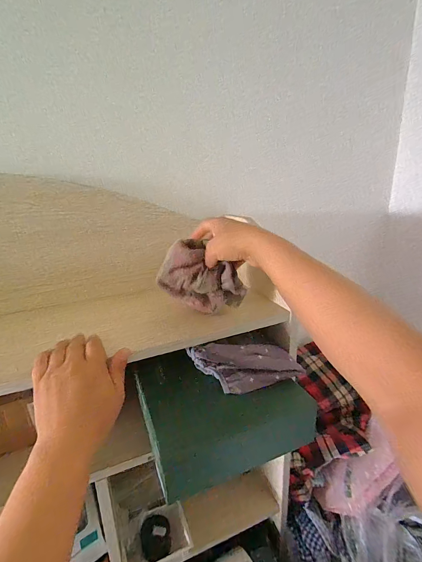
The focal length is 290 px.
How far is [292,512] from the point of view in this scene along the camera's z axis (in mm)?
597

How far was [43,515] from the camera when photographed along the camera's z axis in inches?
9.41

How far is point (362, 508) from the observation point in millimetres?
537

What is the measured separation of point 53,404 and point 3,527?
93 millimetres

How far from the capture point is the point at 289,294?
32.9 cm

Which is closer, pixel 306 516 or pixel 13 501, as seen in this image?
pixel 13 501

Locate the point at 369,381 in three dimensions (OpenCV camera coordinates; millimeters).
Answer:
(139, 89, 263)

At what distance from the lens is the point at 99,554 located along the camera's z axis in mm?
465

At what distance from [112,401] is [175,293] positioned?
170mm

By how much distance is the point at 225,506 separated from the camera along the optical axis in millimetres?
615

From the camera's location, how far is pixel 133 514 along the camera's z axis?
50.5 centimetres

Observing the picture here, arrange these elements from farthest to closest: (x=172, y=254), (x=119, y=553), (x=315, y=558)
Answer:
1. (x=315, y=558)
2. (x=119, y=553)
3. (x=172, y=254)

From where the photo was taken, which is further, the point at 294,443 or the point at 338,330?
the point at 294,443

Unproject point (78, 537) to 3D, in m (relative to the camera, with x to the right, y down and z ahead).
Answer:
(-0.207, 0.402, 0.458)

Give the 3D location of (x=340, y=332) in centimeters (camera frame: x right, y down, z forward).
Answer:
(12.1, 4.9, 27.9)

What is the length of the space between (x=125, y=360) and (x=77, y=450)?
0.325 feet

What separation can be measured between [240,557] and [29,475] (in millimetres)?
499

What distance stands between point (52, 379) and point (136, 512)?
36.7 centimetres

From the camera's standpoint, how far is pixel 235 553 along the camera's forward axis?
554mm

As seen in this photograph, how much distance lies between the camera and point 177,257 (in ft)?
1.363

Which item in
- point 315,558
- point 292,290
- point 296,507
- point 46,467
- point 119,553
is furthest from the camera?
point 296,507

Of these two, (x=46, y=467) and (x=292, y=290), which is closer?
(x=46, y=467)

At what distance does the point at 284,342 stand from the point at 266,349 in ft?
0.130
